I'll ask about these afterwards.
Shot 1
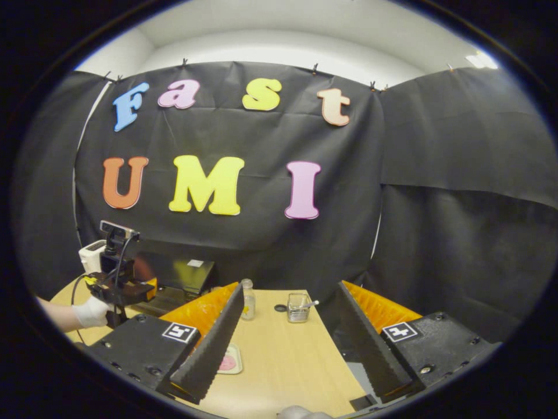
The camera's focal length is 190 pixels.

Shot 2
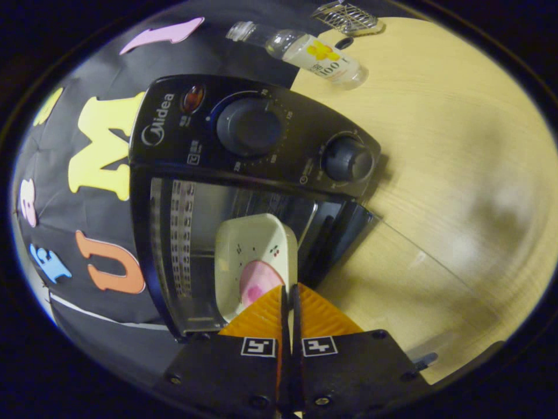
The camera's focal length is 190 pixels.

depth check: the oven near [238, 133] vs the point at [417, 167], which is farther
the point at [417, 167]

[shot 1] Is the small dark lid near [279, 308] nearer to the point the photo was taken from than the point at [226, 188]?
yep

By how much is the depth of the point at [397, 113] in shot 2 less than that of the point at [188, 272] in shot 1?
395 millimetres

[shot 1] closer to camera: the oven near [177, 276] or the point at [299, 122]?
the oven near [177, 276]

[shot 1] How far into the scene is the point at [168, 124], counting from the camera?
752 millimetres

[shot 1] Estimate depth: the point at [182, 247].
809 millimetres

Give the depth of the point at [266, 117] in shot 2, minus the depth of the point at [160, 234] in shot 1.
-680 millimetres

